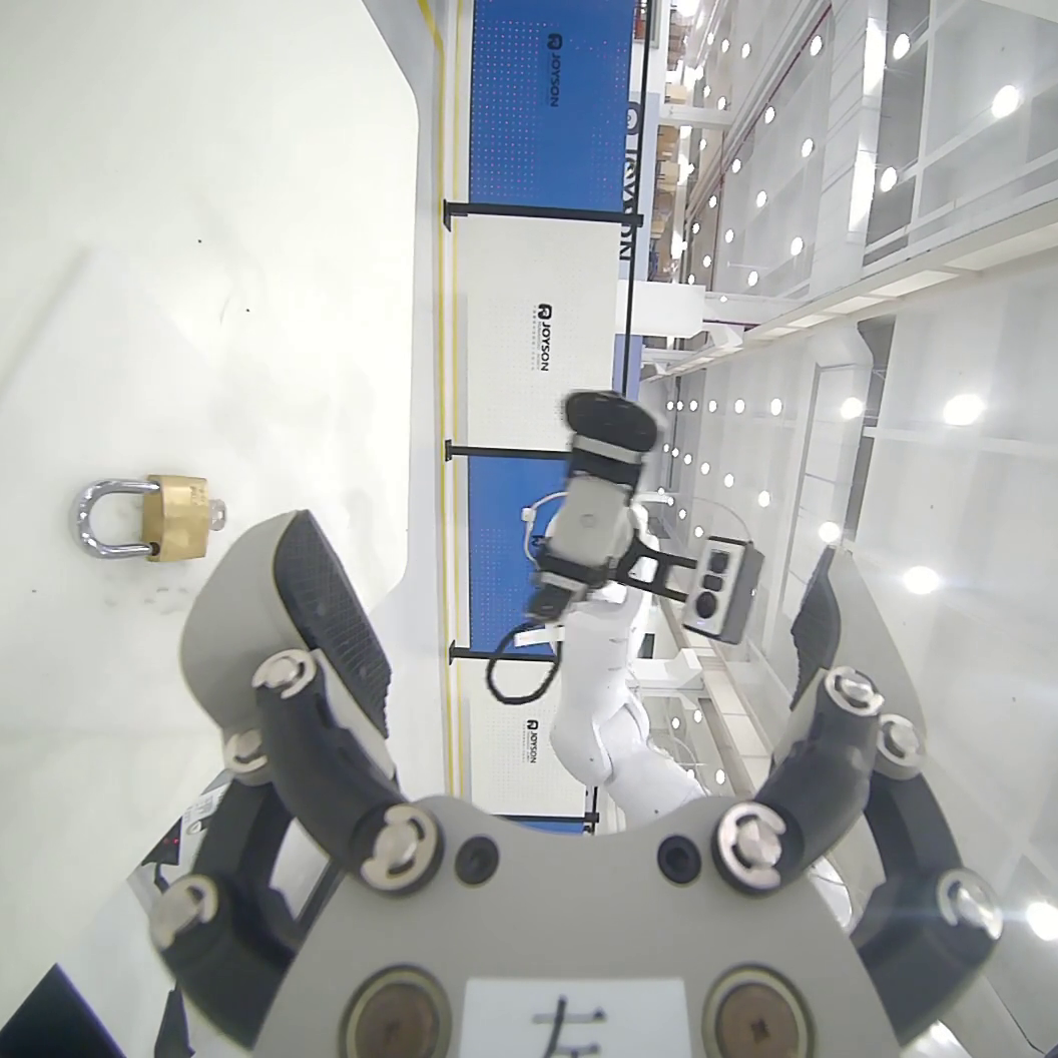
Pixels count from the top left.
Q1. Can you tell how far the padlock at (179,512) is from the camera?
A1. roughly 25.5 cm

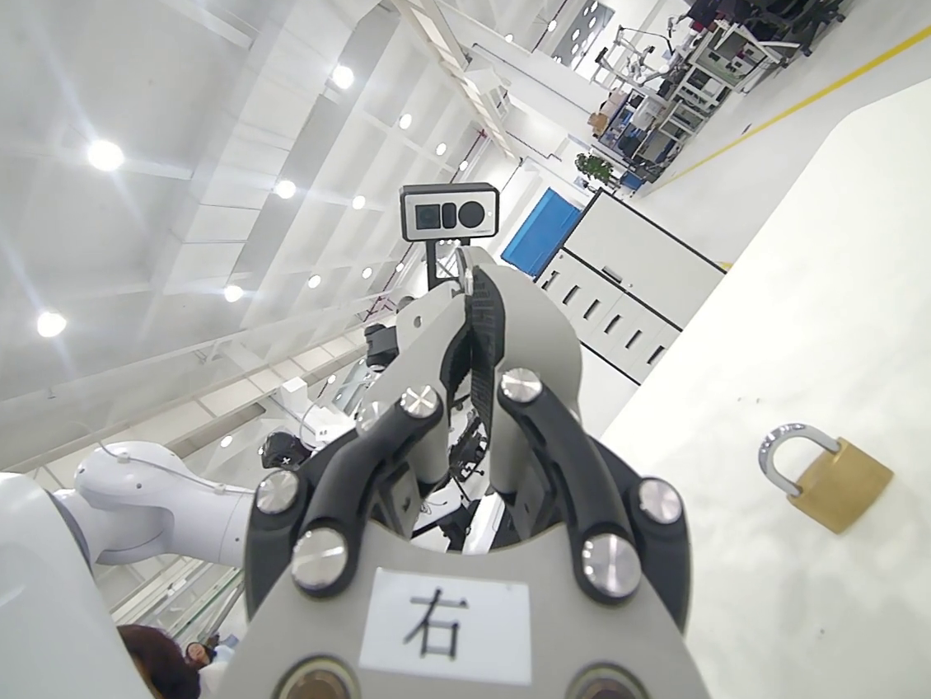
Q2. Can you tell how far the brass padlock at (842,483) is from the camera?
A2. roughly 19.2 cm

